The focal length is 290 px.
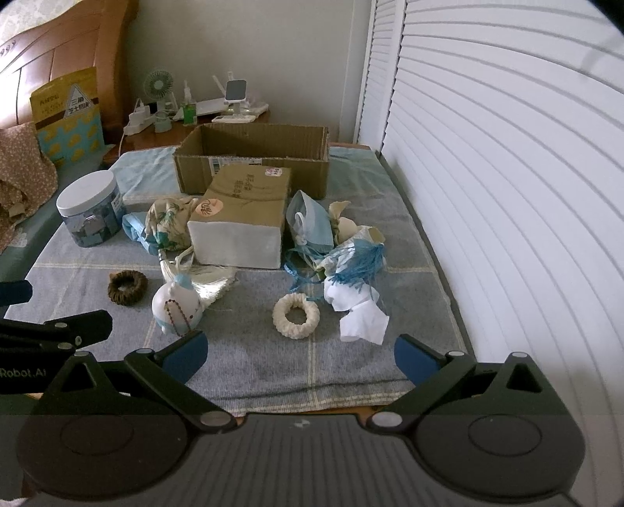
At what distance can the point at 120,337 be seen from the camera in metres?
0.24

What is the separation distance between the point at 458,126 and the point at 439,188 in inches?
3.57

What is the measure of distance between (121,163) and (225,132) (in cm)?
25.4

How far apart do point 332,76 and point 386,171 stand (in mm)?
621

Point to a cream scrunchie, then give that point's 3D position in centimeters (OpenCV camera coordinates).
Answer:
(296, 315), at (-0.5, 4.4, 27.3)

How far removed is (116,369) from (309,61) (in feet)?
3.58

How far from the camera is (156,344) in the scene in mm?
239

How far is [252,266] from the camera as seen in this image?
30.9 centimetres

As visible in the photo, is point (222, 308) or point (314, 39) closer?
point (222, 308)

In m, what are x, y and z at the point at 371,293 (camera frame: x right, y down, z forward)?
(0.061, 0.021, 0.248)

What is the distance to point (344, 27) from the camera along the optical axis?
745mm

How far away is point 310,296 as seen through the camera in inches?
11.41

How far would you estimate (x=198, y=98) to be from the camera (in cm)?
91.7

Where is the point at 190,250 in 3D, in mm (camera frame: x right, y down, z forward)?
(-120, -20, 297)

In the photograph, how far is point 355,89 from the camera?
90.0 centimetres

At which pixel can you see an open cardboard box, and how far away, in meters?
[254, 160], 0.368 meters

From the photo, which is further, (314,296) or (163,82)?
(163,82)

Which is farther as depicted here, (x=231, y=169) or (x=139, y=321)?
(x=231, y=169)

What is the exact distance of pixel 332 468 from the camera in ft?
0.14
